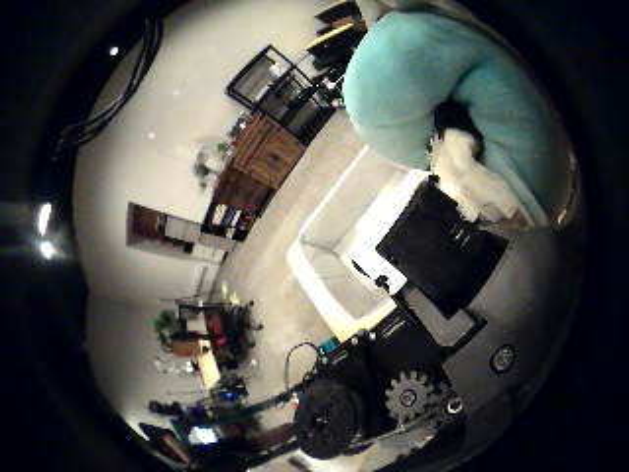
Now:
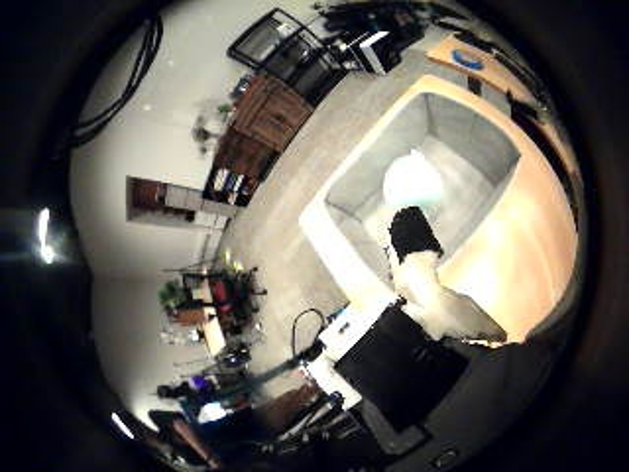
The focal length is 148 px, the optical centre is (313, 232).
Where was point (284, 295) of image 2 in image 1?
[279, 331]
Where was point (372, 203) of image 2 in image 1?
[350, 235]
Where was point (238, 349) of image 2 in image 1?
[234, 383]
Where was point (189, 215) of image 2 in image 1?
[188, 246]
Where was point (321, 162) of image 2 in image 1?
[313, 198]
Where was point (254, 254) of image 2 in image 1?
[250, 288]
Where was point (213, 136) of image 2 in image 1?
[212, 172]
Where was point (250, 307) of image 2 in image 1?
[246, 342]
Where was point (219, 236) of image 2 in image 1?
[216, 270]
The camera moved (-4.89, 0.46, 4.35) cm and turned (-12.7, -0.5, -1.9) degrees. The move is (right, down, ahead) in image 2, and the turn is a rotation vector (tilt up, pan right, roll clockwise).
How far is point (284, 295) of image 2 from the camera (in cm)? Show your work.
Same point in image 1: (279, 331)
Lens distortion: too large to triangulate
Depth by eye ≈ 168.4 cm
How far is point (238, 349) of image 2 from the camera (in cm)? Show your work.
Same point in image 1: (234, 383)
Lens distortion: too large to triangulate
Depth by eye ≈ 222.9 cm
